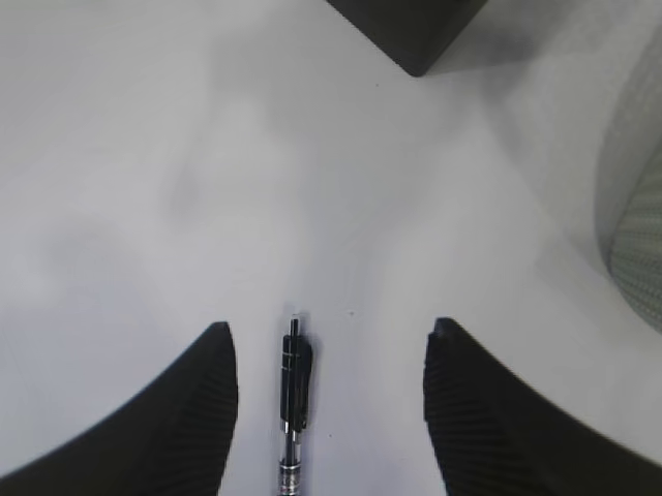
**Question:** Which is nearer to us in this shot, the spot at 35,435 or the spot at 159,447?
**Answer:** The spot at 159,447.

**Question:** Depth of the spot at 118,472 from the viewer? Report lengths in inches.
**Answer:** 2.5 inches.

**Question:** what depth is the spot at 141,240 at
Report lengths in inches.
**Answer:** 10.9 inches.

